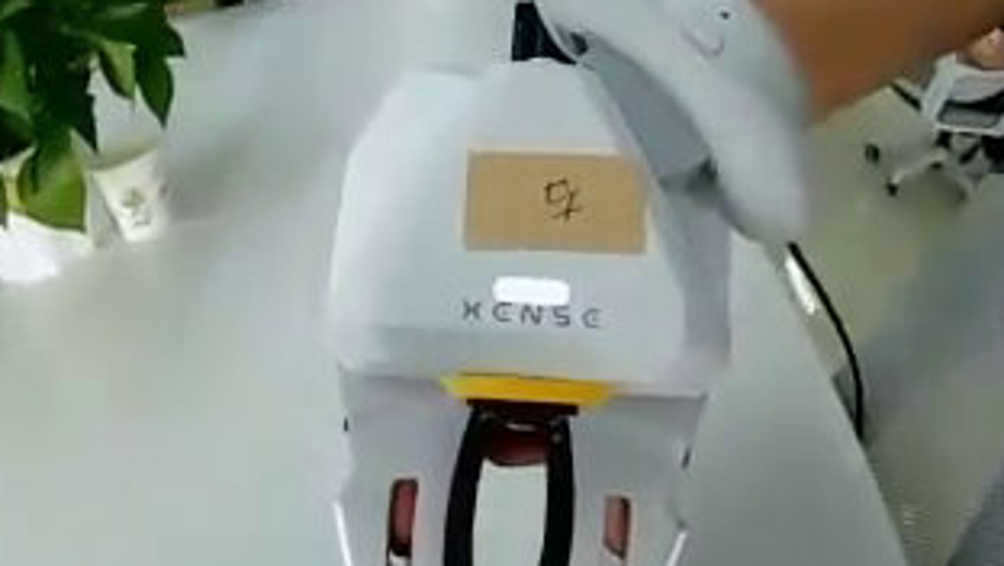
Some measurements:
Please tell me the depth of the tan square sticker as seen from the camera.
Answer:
3.7in
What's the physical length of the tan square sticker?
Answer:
1.0in
